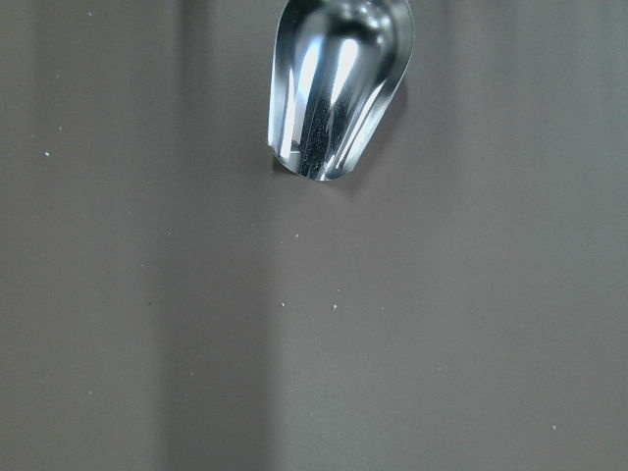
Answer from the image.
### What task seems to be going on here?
It isn't clear, but it may be a scooping task, though nothing is being scooped in view.

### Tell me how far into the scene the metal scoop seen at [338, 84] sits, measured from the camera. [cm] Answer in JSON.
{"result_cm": 33.4}

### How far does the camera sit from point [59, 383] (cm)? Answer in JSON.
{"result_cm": 36.4}

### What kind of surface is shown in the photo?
It is a plain, dark grayish-brown flat surface with a few tiny pale specks on it.

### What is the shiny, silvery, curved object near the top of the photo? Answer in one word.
Scoop

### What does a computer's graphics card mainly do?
Renders images for display

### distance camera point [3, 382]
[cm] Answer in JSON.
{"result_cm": 36.5}

